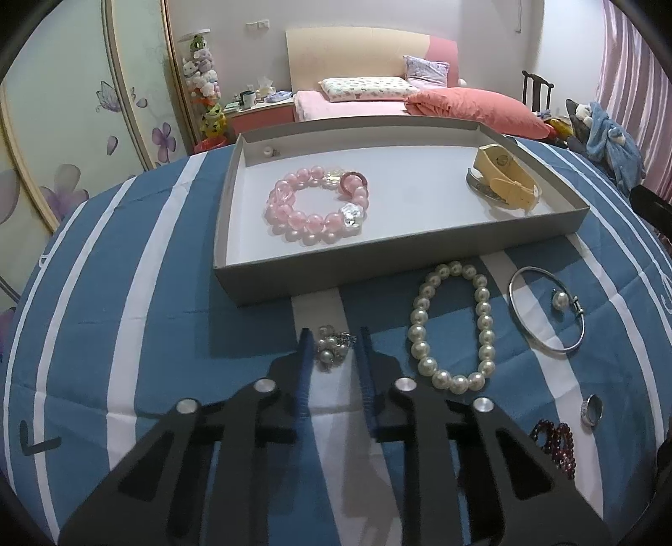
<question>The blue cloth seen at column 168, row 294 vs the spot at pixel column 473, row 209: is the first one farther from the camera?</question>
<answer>No.</answer>
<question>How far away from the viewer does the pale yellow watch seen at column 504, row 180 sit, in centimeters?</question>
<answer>18 centimeters.</answer>
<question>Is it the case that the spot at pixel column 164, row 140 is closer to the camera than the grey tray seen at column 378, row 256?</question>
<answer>No.</answer>
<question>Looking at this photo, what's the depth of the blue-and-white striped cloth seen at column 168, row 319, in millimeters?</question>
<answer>140 millimeters.</answer>
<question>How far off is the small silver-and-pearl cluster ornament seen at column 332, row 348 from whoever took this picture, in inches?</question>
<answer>5 inches.</answer>
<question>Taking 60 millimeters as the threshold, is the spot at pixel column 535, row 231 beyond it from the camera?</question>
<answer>Yes.</answer>
